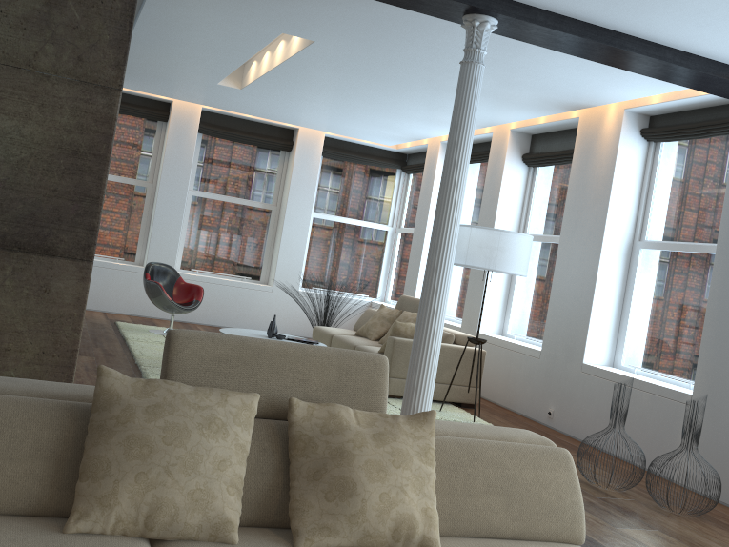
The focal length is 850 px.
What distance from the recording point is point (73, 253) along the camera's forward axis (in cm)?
481

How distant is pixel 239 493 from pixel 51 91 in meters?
3.07

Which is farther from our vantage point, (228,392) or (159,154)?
(159,154)

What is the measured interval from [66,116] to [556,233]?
18.7ft

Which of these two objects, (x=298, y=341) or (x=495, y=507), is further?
(x=298, y=341)

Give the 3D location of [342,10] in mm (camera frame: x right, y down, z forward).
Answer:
(-156, -1872, 5961)

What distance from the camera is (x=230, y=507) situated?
2494 millimetres

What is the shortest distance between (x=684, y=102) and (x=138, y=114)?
24.3ft

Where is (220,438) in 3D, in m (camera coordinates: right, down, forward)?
(-0.43, 0.50, 2.54)

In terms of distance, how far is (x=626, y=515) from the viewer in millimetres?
5187

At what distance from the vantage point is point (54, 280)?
15.7 feet

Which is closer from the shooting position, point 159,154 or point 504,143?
point 504,143

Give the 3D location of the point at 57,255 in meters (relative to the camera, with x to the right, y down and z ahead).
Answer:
(-1.74, -0.10, 4.79)

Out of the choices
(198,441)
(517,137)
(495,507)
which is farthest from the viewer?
(517,137)

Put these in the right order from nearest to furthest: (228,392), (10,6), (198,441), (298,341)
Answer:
1. (198,441)
2. (228,392)
3. (10,6)
4. (298,341)

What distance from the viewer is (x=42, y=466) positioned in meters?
2.45

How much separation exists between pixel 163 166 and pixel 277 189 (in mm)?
1765

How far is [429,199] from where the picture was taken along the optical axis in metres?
11.3

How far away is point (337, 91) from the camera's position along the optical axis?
8935 mm

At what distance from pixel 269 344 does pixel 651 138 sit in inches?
227

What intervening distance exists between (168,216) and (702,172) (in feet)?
23.5

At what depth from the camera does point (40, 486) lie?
2430 millimetres

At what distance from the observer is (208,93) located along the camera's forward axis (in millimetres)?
10462
